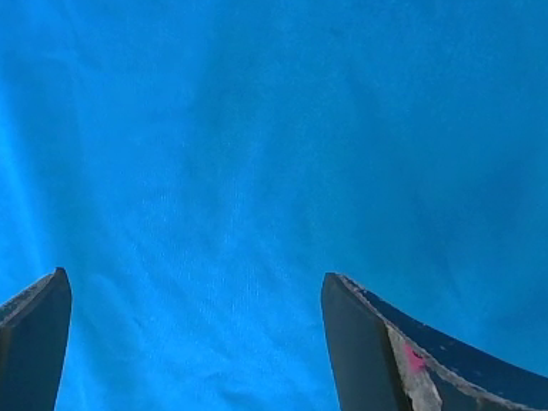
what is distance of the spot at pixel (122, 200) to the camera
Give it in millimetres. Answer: 251 millimetres.
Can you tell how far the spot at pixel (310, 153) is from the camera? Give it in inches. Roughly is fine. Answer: 9 inches.
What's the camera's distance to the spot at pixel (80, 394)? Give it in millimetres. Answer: 269 millimetres.
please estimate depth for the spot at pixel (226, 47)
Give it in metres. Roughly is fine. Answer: 0.23 metres.
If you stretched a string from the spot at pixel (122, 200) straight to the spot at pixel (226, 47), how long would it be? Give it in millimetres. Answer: 83 millimetres.
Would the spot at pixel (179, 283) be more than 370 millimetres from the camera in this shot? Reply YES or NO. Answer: NO.
